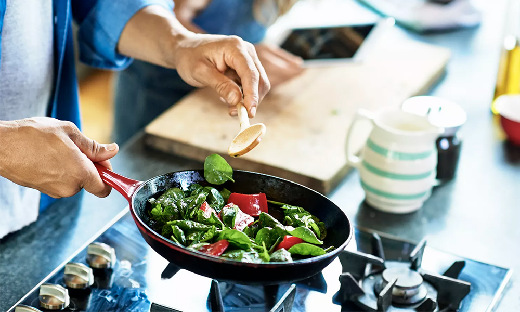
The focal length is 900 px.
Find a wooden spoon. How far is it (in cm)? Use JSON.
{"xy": [246, 134], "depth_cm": 112.1}
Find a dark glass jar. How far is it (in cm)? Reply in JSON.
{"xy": [447, 157], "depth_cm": 141.1}
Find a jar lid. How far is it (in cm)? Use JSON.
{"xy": [437, 112], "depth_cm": 139.7}
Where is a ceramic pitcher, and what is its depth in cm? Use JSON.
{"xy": [396, 159], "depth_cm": 130.1}
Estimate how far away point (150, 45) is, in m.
1.34
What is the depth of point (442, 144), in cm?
139.9
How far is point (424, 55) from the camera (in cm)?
185.5
